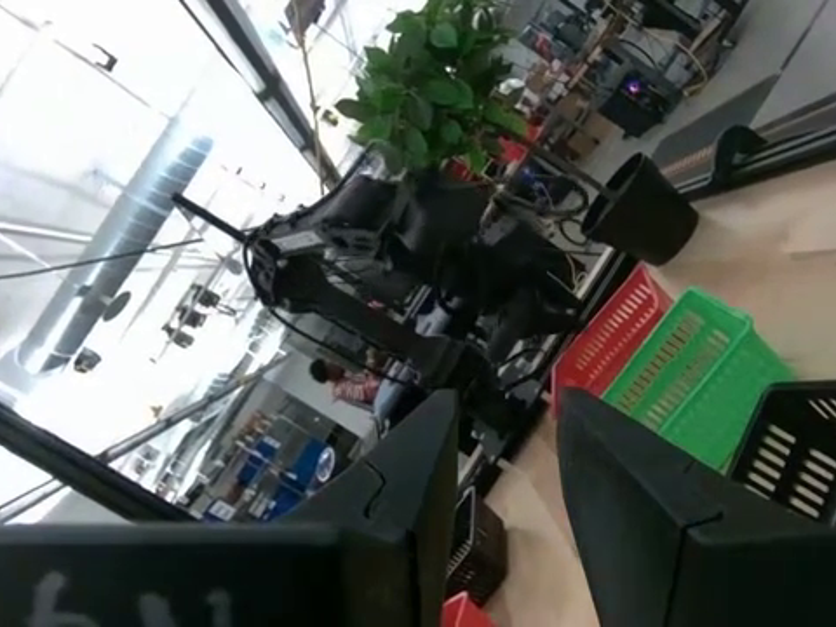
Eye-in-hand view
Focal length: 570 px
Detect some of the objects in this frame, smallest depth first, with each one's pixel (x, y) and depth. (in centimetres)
- green plastic basket: [699, 378]; 43.5 cm
- black plastic basket: [478, 566]; 54.5 cm
- red plastic basket: [601, 350]; 55.6 cm
- green leafy plant: [422, 101]; 56.8 cm
- black pot: [648, 220]; 64.6 cm
- silver ventilation duct: [131, 225]; 311.2 cm
- cardboard box: [539, 79]; 373.6 cm
- cardboard box: [572, 105]; 377.0 cm
- cardboard box: [594, 129]; 381.2 cm

